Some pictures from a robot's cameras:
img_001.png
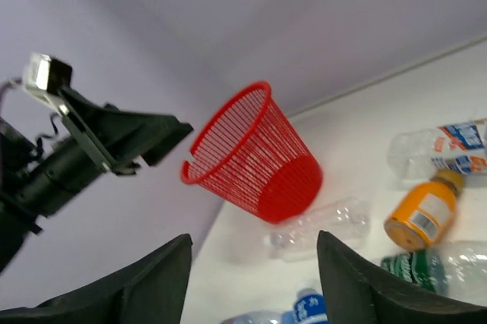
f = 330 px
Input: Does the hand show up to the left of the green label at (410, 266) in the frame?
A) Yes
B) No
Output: A
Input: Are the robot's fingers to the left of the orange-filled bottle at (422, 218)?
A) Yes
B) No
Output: A
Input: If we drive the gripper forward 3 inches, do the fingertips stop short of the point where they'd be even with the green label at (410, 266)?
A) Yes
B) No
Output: A
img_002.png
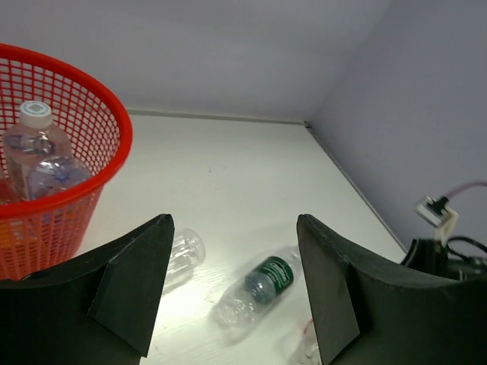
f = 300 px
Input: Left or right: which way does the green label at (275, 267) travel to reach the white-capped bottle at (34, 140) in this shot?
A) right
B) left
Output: B
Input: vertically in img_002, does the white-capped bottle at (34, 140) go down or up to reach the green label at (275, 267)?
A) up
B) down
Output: B
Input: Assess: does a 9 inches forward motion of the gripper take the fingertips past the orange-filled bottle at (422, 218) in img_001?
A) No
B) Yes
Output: B
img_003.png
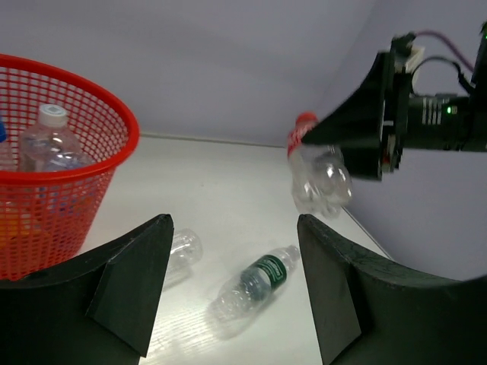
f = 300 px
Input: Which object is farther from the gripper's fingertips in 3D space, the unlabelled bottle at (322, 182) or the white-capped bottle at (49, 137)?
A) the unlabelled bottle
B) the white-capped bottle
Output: B
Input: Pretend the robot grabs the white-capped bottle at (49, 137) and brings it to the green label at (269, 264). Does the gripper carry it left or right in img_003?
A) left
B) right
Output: B
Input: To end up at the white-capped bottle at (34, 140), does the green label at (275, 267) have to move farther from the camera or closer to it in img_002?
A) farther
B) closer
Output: B
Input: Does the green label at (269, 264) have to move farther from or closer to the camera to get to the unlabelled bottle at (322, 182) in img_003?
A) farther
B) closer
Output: B
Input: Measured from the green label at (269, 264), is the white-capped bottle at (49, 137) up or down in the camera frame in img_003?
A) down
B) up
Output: B
